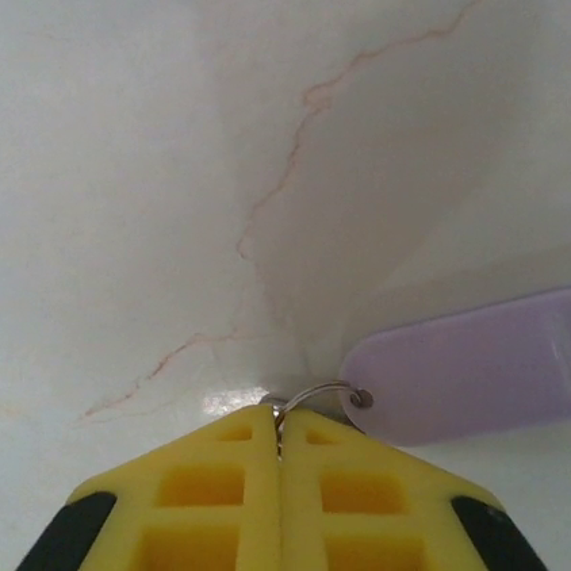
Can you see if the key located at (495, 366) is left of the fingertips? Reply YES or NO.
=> NO
